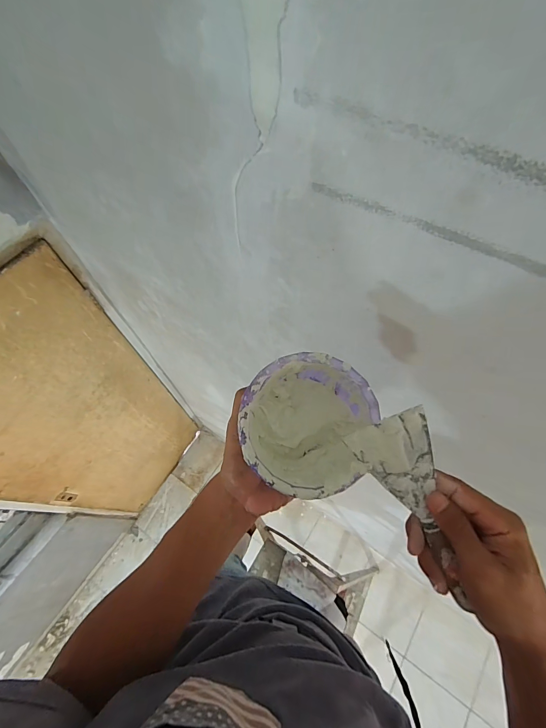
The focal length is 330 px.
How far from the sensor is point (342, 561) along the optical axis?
226.5 centimetres

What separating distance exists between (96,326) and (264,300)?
879 millimetres

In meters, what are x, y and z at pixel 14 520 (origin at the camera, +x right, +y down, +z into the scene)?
(-1.084, 0.657, 1.365)

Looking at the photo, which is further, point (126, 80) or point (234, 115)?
point (126, 80)

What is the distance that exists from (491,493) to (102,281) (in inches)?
44.00

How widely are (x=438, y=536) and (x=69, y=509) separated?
179.7cm

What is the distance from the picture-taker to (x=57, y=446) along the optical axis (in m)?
1.27

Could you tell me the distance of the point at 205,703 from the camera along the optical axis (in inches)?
9.26

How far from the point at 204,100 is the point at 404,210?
0.20m

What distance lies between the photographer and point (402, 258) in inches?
11.74

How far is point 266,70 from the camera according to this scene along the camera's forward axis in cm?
23.7

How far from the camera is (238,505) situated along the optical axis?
31.9 cm

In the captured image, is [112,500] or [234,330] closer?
[234,330]

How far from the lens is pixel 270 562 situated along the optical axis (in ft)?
3.23

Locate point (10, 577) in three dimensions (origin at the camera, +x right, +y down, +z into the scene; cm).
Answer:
(-118.2, 96.3, 146.6)

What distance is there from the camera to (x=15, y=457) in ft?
3.63

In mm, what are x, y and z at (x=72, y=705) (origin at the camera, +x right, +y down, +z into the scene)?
(-152, 260, 247)

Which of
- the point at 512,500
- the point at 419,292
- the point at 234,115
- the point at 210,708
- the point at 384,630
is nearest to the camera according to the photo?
the point at 210,708

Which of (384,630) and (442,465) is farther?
(384,630)

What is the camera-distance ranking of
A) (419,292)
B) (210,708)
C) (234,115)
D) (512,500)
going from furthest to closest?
(512,500) > (419,292) > (234,115) > (210,708)

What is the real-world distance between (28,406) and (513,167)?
132.2cm

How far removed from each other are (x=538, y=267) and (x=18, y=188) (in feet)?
3.14

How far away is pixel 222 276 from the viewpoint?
0.51 metres
